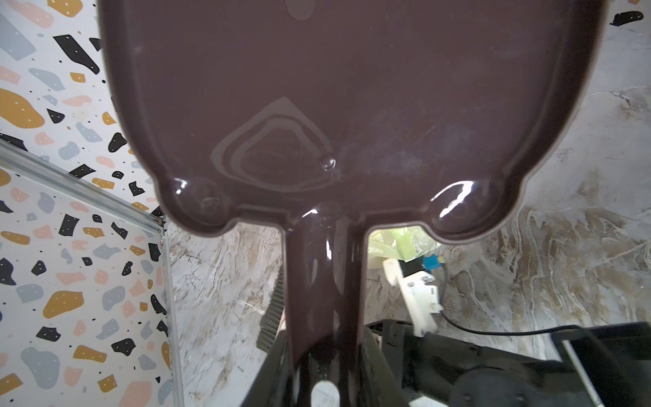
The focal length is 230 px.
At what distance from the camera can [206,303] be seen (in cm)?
50.1

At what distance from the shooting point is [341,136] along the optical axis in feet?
0.255

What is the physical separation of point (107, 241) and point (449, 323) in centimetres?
73.1

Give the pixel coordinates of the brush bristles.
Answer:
[270,316]

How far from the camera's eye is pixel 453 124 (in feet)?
0.247

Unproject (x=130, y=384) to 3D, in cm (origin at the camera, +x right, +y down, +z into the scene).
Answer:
(-36.3, 30.0, 43.3)

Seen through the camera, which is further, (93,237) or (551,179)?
(93,237)

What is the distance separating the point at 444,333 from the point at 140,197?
0.758 meters

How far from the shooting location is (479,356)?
0.201 meters

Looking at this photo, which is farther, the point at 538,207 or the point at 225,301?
the point at 225,301

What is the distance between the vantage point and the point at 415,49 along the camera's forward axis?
0.071m

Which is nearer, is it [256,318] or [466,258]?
[466,258]

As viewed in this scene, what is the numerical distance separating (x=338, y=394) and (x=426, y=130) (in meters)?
0.080

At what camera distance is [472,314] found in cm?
34.7

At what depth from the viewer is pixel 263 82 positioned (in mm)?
75

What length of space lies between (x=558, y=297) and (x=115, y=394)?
2.406 feet

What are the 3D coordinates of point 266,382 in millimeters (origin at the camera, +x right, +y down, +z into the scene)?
(-14, 41, 61)

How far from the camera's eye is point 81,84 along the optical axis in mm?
416
